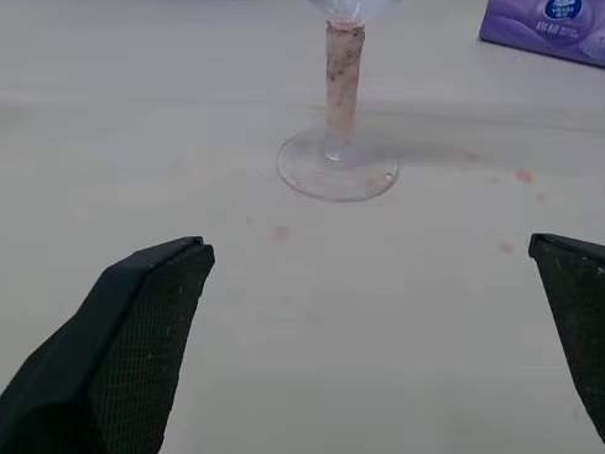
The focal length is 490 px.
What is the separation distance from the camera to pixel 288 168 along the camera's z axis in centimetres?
26.3

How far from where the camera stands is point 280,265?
0.212 m

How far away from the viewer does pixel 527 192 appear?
256 mm

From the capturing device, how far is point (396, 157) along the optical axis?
0.272 m

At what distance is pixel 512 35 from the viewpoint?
15.62 inches

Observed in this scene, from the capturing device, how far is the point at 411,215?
23.9cm

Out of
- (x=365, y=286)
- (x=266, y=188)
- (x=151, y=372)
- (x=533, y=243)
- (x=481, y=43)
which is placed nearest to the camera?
(x=151, y=372)

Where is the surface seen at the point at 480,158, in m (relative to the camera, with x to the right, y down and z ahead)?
(0.104, -0.039, 0.278)

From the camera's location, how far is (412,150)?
11.07 inches

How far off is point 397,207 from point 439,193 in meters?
0.027

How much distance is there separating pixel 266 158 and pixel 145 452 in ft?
0.692

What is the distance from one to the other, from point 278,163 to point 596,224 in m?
0.166

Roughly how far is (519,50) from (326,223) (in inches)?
11.49

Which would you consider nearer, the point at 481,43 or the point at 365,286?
the point at 365,286

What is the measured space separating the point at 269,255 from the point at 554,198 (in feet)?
0.508

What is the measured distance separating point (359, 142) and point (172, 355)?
8.54 inches

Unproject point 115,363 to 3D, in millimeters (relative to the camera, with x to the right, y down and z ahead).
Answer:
(-24, 18, 64)

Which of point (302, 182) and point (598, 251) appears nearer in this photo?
point (598, 251)

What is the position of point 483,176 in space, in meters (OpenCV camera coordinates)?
(0.100, -0.028, 0.265)

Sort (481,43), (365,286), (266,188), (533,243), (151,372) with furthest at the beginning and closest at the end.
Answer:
(481,43) → (266,188) → (365,286) → (533,243) → (151,372)

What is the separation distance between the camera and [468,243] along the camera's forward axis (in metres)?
0.224

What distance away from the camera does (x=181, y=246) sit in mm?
93

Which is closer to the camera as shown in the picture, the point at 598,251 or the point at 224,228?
the point at 598,251
